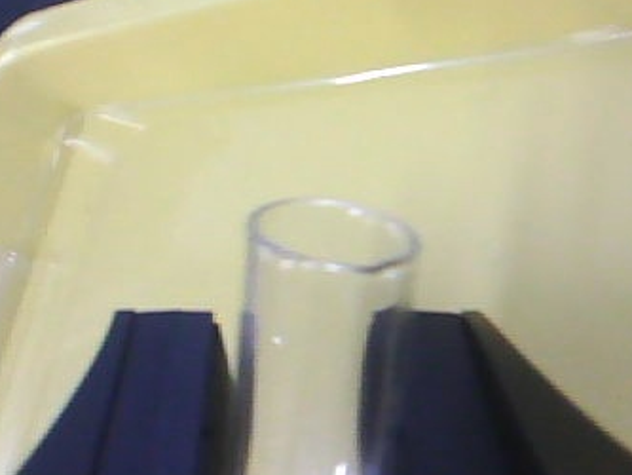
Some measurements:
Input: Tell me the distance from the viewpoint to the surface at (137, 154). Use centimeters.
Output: 28.2cm.
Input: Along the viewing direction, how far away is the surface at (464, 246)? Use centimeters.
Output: 19.0cm.
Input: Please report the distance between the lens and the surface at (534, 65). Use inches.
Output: 7.5in.
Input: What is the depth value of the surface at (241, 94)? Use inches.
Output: 10.0in.
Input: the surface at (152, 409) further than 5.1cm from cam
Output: Yes.
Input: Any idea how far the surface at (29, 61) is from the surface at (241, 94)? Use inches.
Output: 2.9in.
